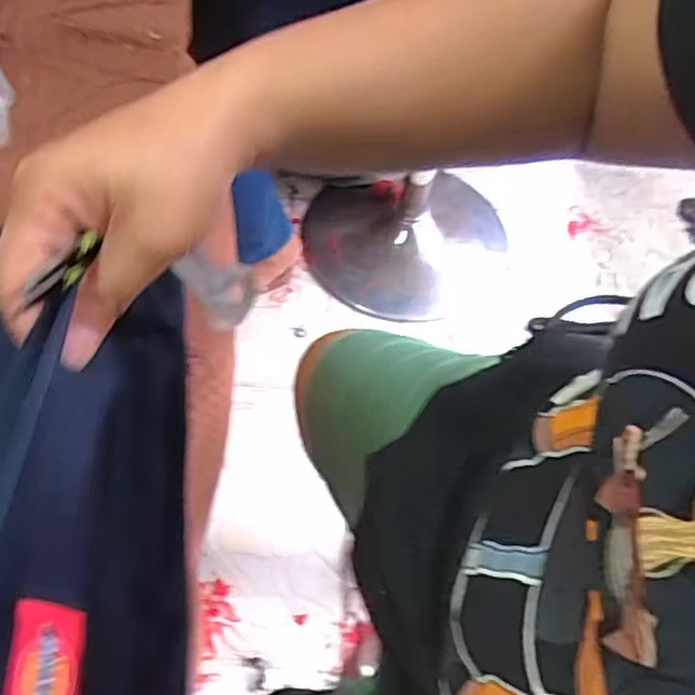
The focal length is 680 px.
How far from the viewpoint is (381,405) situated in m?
0.58

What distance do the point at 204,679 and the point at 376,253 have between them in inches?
29.74

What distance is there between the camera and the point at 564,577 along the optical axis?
24.9 centimetres

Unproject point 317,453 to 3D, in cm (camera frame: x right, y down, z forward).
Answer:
(-2.9, 9.7, 61.0)

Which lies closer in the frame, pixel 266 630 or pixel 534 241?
pixel 266 630

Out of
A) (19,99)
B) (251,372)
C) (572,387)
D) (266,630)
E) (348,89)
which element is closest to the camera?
(348,89)

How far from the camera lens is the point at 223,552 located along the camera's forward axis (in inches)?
38.11

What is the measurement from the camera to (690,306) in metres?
0.22

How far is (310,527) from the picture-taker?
101.4 centimetres

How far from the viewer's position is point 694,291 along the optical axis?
22.5 centimetres

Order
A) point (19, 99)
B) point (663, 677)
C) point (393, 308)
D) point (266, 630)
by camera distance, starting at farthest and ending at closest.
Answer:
point (393, 308) > point (266, 630) > point (19, 99) > point (663, 677)

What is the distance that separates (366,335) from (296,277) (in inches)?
26.39

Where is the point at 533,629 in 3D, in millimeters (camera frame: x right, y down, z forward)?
(66, 102, 248)

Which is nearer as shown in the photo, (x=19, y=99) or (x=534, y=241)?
(x=19, y=99)

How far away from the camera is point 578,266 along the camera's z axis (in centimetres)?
139.1

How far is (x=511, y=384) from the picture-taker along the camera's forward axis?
379 mm

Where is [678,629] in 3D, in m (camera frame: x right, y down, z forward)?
(0.085, 0.074, 0.183)

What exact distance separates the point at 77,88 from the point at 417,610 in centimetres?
44.0

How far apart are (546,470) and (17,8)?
542mm

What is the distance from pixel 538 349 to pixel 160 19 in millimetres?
421

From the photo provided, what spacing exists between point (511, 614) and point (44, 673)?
0.543 ft

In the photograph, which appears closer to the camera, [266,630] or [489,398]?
[489,398]

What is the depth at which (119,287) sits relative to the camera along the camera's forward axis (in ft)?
0.80
